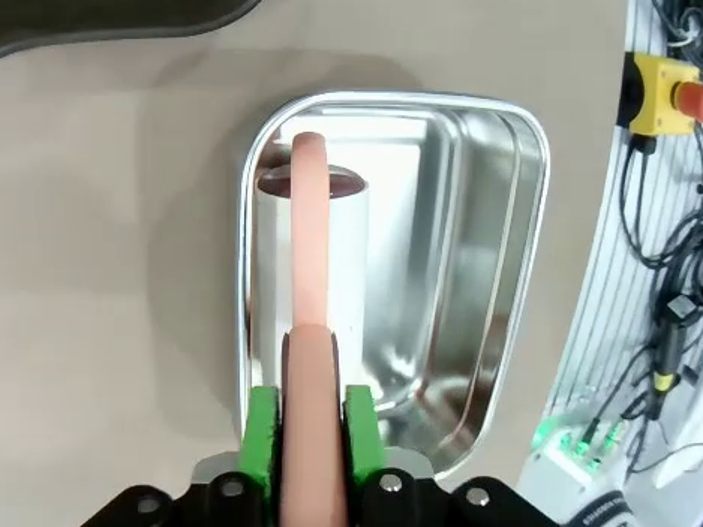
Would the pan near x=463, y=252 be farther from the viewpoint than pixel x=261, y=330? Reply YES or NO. YES
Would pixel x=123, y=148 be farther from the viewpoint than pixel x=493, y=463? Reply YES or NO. NO
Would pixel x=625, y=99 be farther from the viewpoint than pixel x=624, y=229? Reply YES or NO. NO
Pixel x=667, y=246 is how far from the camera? 25.1 inches
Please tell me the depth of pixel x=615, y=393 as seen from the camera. 24.6 inches
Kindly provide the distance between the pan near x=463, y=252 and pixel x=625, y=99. 14.1 inches
